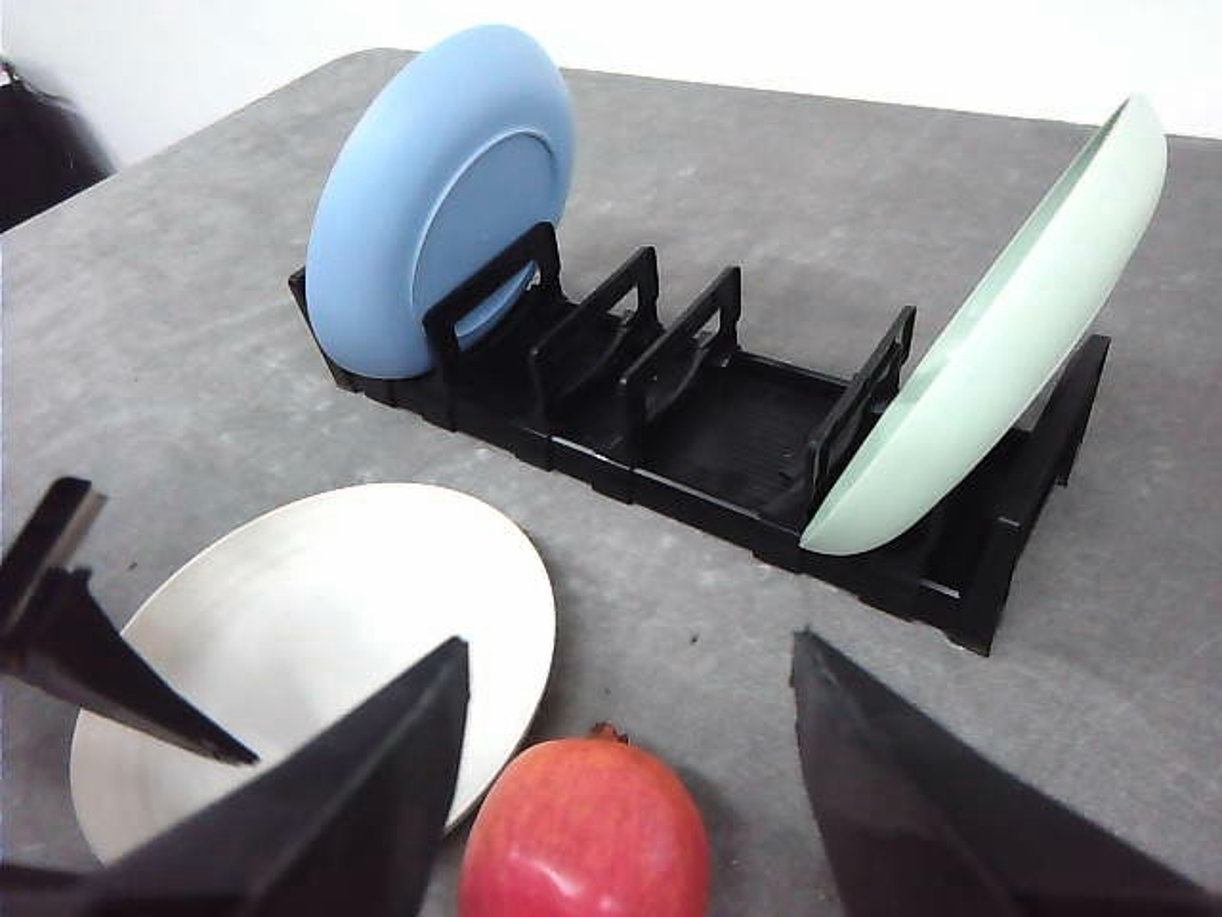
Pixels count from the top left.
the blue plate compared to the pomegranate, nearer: the pomegranate
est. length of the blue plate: 6.9 inches
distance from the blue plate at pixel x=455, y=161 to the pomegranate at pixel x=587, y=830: 11.3 inches
